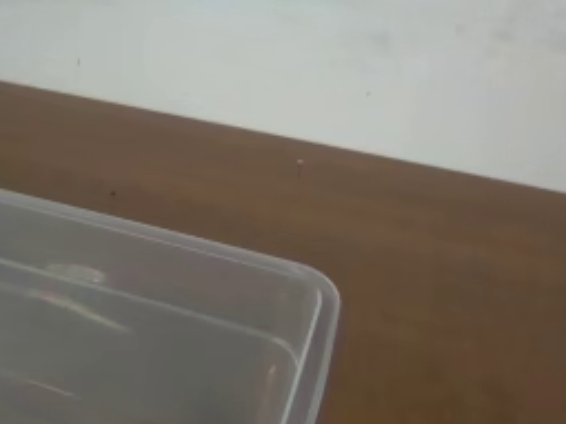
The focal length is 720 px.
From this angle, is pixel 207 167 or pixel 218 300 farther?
pixel 207 167

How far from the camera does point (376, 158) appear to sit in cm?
63.9

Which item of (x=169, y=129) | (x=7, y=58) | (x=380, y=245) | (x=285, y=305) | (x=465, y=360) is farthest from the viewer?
(x=7, y=58)

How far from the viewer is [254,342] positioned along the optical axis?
0.960 feet

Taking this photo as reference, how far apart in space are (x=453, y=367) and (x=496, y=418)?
0.124 ft

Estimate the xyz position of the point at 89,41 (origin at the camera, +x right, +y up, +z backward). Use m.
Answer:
(-0.181, 0.160, -0.652)

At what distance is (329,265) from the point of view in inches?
18.93

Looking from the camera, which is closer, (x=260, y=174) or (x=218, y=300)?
(x=218, y=300)

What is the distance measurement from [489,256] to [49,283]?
320mm

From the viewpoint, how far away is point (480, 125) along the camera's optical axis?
0.613 metres

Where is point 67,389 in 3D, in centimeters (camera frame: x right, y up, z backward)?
(-10.3, -8.5, -33.5)

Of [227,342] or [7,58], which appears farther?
[7,58]

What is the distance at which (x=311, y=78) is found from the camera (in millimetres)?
625

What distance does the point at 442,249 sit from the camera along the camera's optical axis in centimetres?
52.0

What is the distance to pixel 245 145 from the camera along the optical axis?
628mm

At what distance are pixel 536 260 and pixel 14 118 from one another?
438 mm

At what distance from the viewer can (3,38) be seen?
2.204 feet

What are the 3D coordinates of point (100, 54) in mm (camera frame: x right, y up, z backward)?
(-171, 148, -656)

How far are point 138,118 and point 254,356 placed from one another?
40.6 cm

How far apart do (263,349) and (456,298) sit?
20.9cm

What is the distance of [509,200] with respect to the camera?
1.974 ft

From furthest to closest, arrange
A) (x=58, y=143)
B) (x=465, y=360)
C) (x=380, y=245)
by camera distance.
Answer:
1. (x=58, y=143)
2. (x=380, y=245)
3. (x=465, y=360)

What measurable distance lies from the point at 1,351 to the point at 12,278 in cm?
4.8
